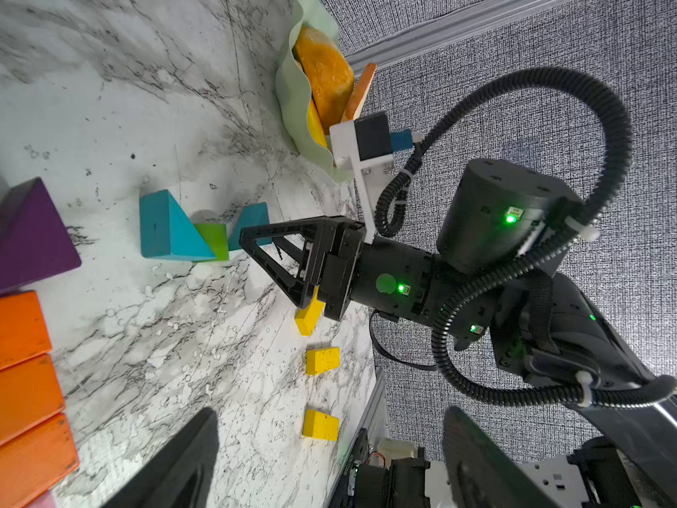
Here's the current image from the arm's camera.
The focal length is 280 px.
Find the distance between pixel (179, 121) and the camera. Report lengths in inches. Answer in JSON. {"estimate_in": 8.7}
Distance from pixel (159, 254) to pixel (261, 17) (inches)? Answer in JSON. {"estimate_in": 12.4}
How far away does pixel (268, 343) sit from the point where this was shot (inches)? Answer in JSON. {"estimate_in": 12.1}
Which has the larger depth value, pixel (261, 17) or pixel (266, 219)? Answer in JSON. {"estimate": "pixel (261, 17)"}
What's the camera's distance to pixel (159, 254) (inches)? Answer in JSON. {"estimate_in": 7.0}
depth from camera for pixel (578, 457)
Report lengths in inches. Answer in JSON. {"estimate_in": 12.9}
